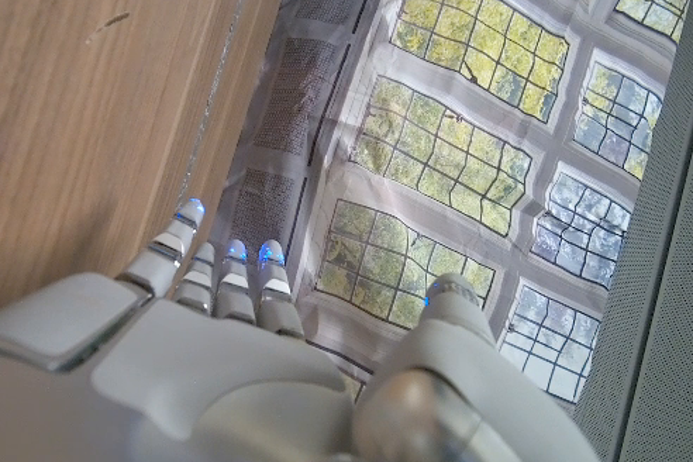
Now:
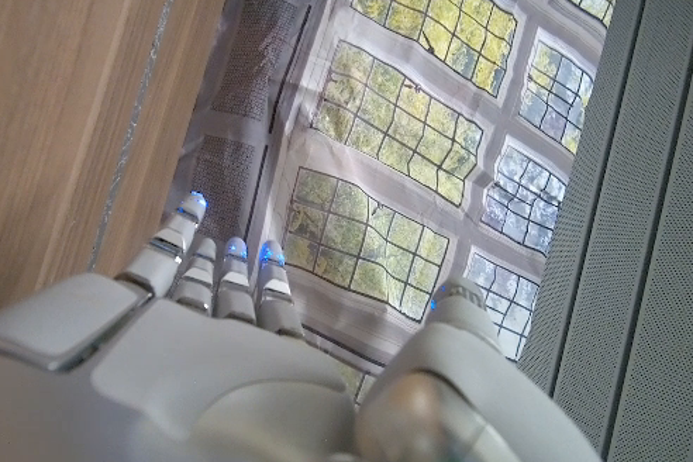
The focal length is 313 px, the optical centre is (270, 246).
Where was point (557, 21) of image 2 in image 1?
[616, 41]
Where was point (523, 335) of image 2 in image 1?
[582, 375]
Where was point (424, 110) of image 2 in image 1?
[467, 140]
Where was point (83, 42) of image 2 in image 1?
[155, 123]
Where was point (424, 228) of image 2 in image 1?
[467, 259]
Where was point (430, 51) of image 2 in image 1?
[472, 80]
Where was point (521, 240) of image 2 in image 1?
[578, 272]
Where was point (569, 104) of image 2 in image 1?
[633, 127]
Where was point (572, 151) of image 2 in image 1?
[638, 176]
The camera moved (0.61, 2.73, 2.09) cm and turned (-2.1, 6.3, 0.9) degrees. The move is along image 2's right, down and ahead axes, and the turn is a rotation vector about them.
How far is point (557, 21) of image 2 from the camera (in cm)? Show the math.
In image 1: (616, 41)
Lens distortion: small, but non-square pixels can throw off triangulation
Depth ≈ 68.4 cm
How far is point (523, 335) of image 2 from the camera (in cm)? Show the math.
In image 1: (582, 375)
Lens distortion: small, but non-square pixels can throw off triangulation
Depth ≈ 69.8 cm
